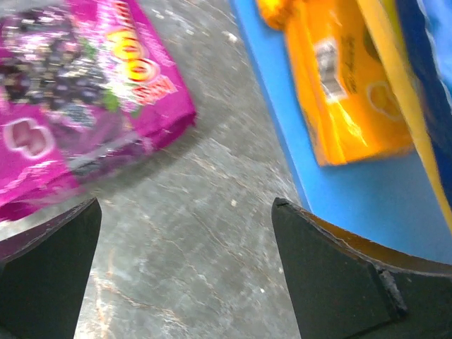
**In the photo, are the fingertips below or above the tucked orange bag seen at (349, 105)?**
below

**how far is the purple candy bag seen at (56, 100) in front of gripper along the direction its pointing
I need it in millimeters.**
roughly 87 mm

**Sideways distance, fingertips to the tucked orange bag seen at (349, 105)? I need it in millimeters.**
119 mm to the right

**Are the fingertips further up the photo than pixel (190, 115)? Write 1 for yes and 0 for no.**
0

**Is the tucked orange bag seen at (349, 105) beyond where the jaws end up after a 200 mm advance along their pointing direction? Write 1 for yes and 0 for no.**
0

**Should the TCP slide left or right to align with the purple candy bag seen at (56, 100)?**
left

